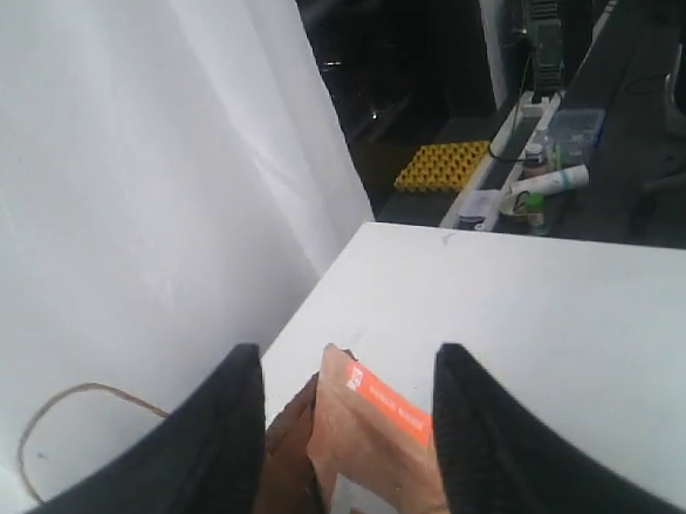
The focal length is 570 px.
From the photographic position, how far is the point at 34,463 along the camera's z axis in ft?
2.054

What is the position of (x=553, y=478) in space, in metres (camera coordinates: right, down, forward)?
(0.026, 0.027, 0.072)

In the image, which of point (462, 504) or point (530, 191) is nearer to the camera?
point (462, 504)

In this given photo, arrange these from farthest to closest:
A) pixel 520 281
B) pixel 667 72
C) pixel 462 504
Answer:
1. pixel 667 72
2. pixel 520 281
3. pixel 462 504

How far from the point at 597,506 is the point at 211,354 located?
2.585ft

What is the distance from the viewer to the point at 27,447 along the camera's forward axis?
0.617 meters

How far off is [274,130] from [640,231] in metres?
1.499

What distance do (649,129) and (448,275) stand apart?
1.994 m

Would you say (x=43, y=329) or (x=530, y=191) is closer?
(x=43, y=329)

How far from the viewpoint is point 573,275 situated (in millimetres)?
716

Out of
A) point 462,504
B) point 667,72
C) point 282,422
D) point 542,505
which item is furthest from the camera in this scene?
point 667,72

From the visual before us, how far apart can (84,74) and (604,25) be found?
335.4 cm

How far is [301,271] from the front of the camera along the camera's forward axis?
96.2 cm

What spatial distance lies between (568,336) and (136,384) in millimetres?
513

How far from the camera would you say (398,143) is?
2.869 meters

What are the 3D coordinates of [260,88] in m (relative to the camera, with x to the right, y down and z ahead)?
(-0.120, -0.246, 0.830)

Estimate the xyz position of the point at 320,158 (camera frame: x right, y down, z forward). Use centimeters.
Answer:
(-3.9, -16.7, 96.9)

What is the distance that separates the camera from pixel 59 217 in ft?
2.010

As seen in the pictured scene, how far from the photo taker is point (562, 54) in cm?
264.6

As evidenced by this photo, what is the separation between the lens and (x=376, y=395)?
1.022 feet

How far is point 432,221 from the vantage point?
2.318 metres

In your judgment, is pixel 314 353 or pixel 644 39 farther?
pixel 644 39

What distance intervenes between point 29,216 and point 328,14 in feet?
4.414
